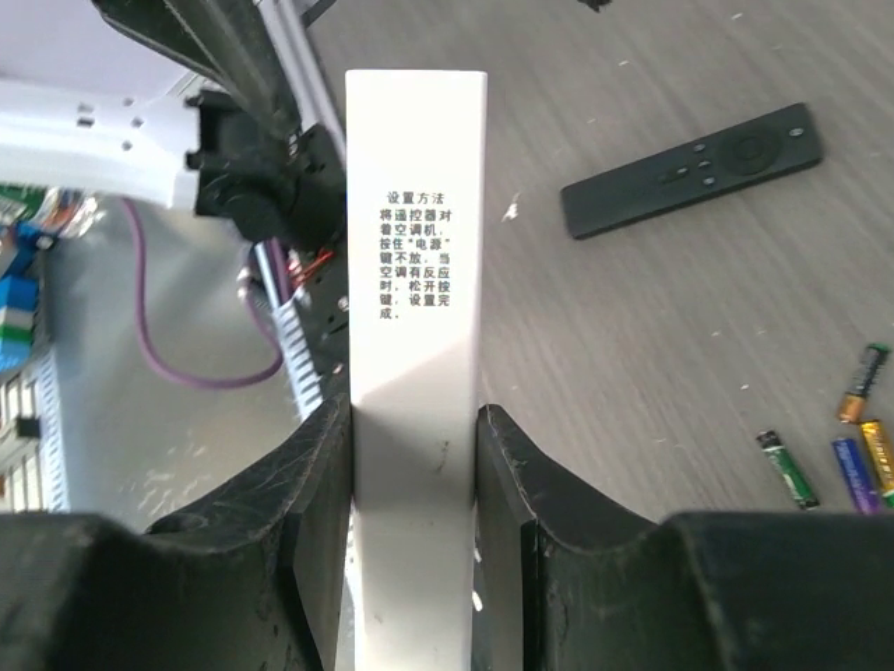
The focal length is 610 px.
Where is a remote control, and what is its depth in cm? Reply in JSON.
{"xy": [768, 147], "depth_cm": 34.8}
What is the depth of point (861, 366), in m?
0.312
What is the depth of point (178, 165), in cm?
39.2
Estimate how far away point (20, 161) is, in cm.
37.0
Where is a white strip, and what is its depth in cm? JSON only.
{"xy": [415, 111], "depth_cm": 12.3}
